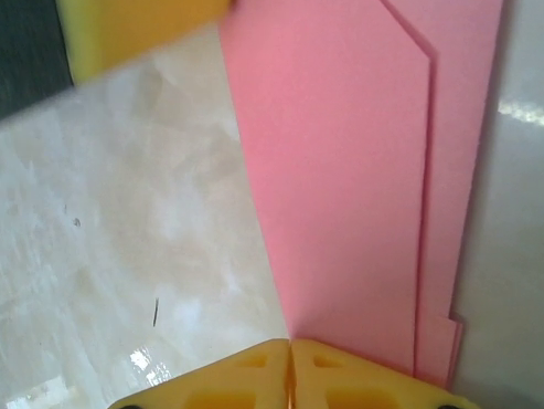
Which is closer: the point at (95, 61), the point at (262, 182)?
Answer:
The point at (95, 61).
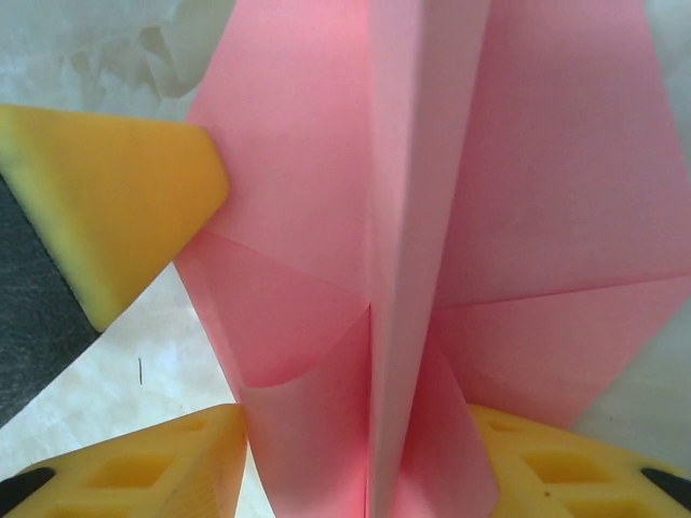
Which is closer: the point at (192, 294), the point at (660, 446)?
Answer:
The point at (660, 446).
